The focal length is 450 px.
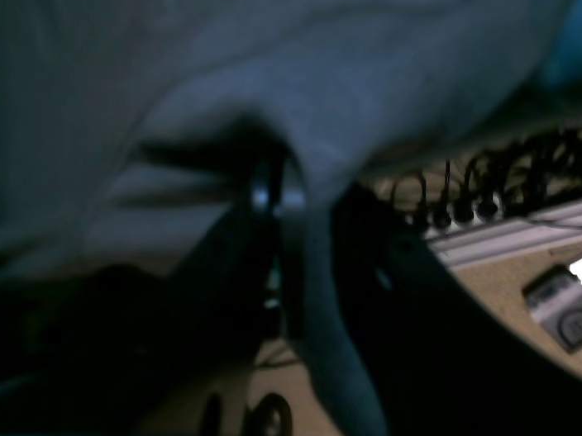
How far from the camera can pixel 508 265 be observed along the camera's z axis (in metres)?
0.820

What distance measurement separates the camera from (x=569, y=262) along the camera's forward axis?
75.8 cm

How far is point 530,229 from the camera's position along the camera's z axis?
74.2 centimetres

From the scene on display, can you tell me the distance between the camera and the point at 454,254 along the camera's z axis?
806mm

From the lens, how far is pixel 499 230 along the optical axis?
0.764 metres

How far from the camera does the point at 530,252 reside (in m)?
0.798
